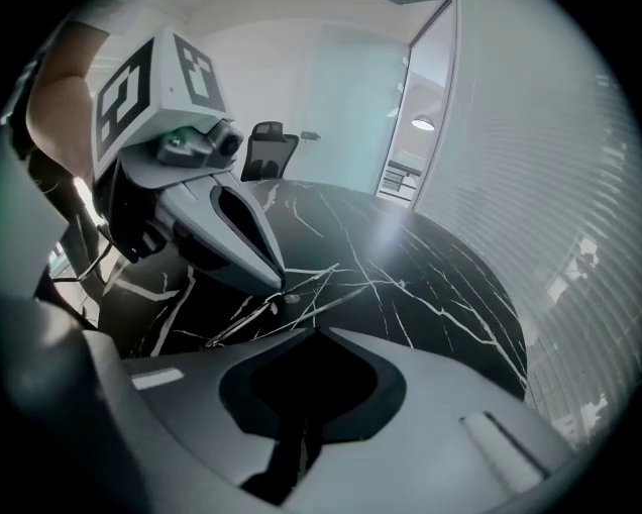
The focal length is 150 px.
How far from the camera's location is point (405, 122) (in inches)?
80.61

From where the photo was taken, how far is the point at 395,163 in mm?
1558

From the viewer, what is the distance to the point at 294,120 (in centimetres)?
119.1

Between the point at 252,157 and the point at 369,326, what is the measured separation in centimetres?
158.5

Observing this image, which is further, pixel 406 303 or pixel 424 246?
pixel 424 246

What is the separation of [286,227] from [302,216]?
0.196 feet

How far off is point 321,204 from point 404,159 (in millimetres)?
2843

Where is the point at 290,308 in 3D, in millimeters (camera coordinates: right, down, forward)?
(-27, 46, 131)

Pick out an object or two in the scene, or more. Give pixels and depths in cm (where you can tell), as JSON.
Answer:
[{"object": "glasses", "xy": [291, 300]}, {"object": "office chair", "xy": [270, 150], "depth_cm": 113.5}]

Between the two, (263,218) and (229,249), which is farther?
(263,218)

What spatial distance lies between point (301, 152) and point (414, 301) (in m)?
1.678

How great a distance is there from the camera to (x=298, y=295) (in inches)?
5.66

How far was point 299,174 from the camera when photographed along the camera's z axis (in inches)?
58.78

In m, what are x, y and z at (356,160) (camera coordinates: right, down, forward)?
(0.367, -0.990, 1.379)

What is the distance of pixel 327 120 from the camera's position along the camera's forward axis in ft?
3.864

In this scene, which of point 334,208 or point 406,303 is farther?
point 334,208

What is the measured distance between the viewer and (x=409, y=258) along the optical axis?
23.6 cm

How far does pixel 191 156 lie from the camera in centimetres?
6.6
